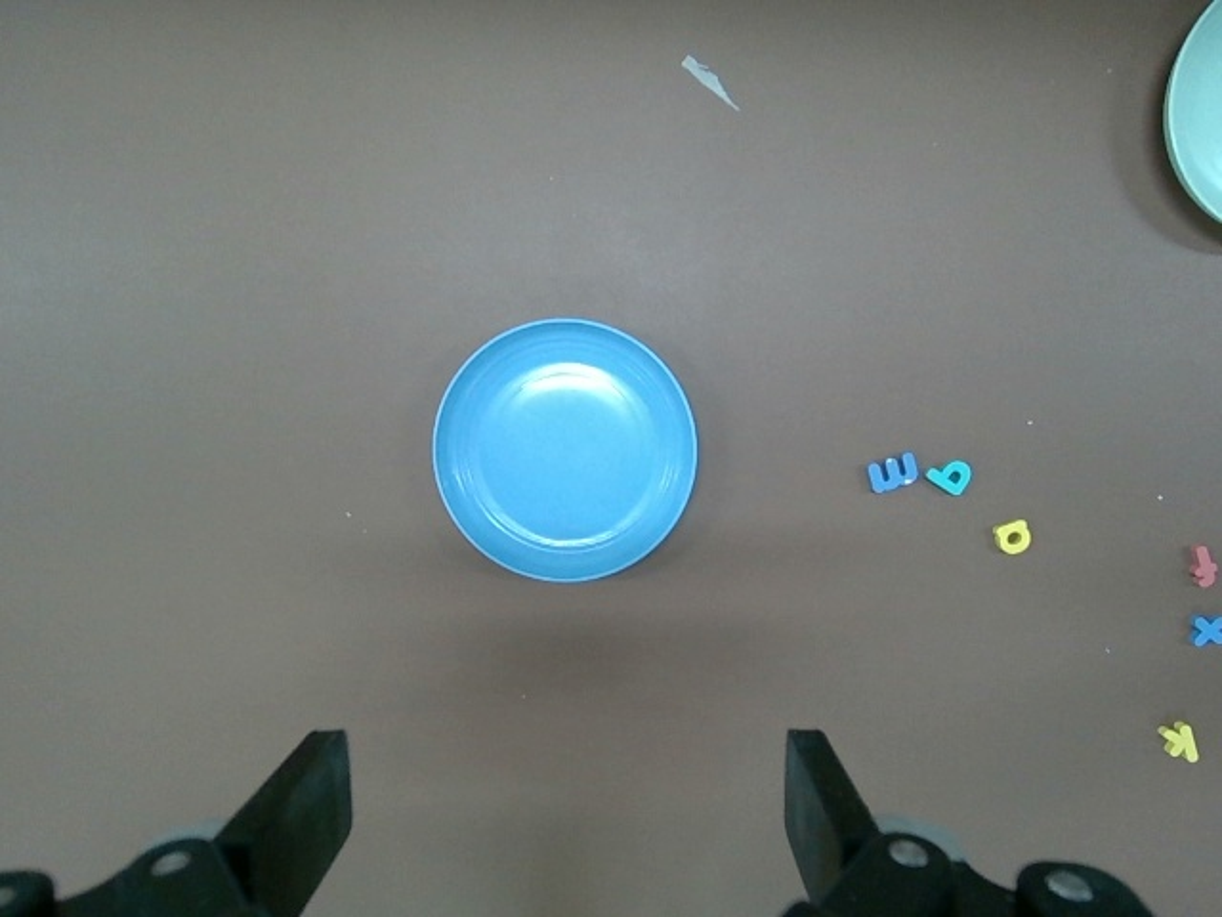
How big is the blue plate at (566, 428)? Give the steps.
Physical size ≈ 19.7 cm
Edge pixels: (565, 319), (565, 581)
Size in pixels = 581 - 319 = 262 px
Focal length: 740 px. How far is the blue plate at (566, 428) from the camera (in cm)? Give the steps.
Distance from the camera = focal length * physical size / size in pixels = 740 * 19.7 / 262 = 55.6 cm
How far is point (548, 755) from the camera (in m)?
0.604
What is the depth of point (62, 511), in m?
0.585
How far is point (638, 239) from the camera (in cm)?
55.9
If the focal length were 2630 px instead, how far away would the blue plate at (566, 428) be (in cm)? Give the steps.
Distance from the camera = focal length * physical size / size in pixels = 2630 * 19.7 / 262 = 197.8 cm
